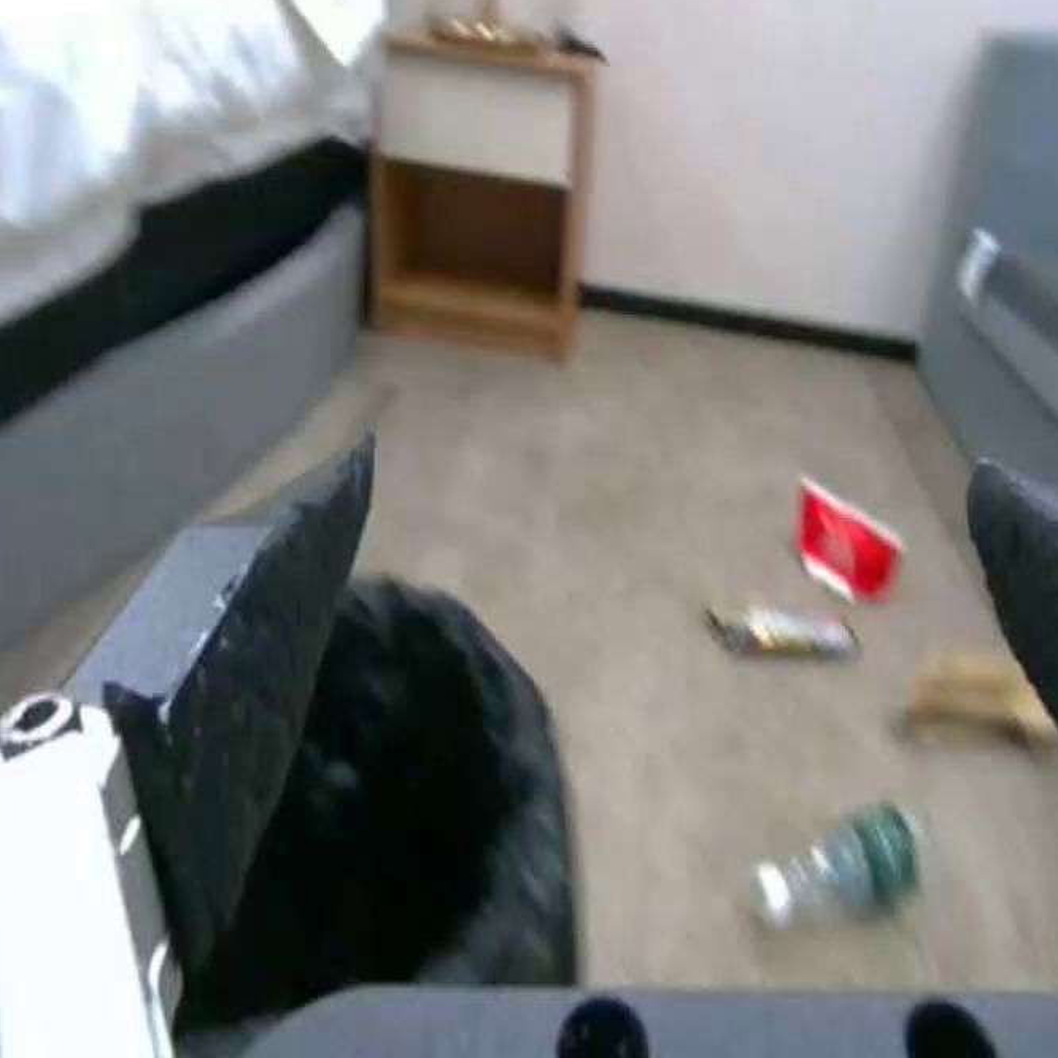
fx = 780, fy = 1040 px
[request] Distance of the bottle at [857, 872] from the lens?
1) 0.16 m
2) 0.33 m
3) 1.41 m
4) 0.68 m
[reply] 4)
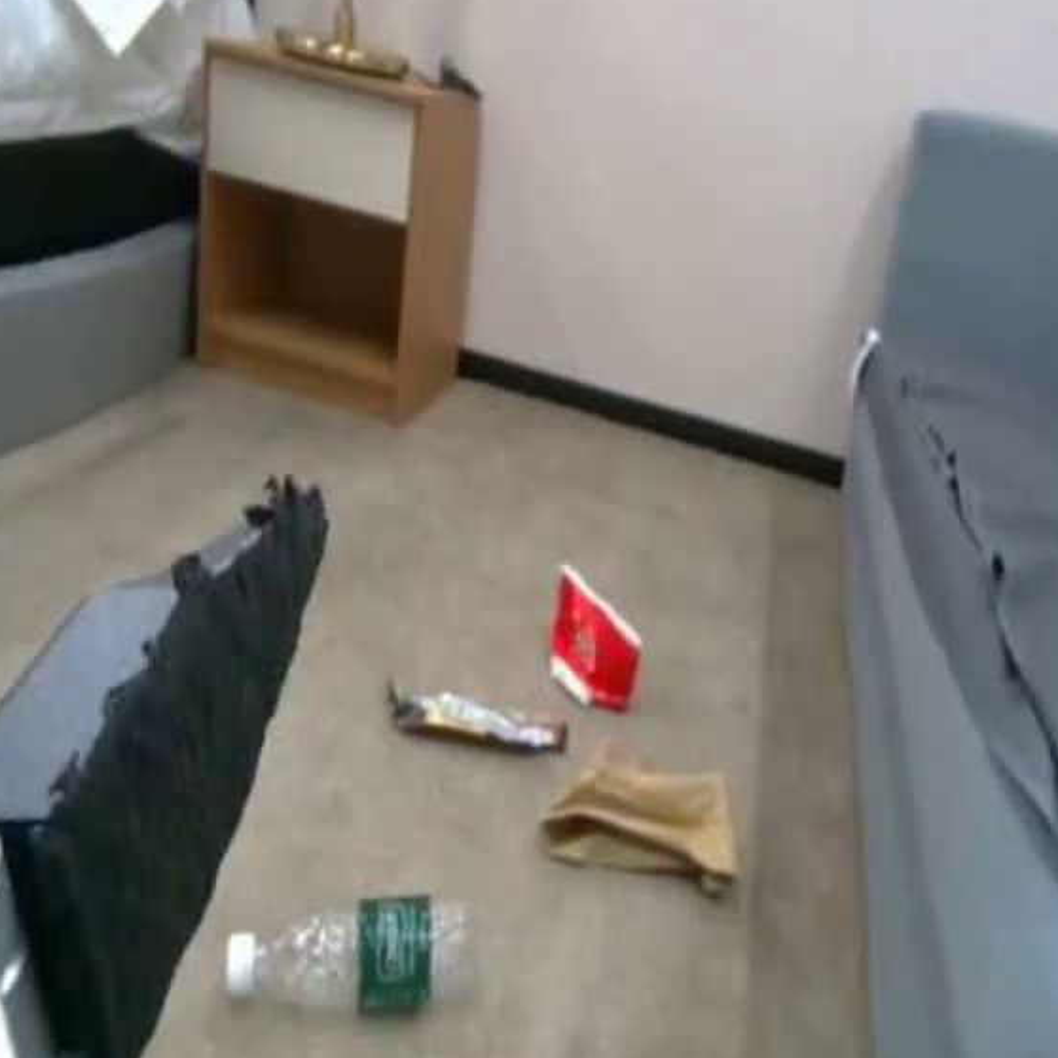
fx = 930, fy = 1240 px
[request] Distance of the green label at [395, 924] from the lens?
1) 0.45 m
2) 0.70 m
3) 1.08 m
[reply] 2)
